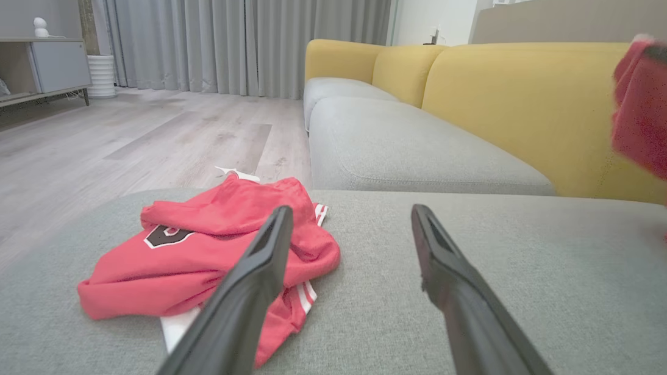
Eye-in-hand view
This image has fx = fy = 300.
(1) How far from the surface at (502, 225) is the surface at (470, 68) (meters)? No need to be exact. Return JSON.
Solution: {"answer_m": 1.06}
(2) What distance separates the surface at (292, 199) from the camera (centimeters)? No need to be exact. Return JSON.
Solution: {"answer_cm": 31}
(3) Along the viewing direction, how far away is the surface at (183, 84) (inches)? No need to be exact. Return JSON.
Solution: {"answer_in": 138}
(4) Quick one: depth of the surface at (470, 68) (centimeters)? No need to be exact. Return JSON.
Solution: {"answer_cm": 120}
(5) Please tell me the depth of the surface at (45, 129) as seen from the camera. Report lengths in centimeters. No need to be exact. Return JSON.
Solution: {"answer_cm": 182}
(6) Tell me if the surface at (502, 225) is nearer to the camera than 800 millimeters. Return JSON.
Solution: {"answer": true}
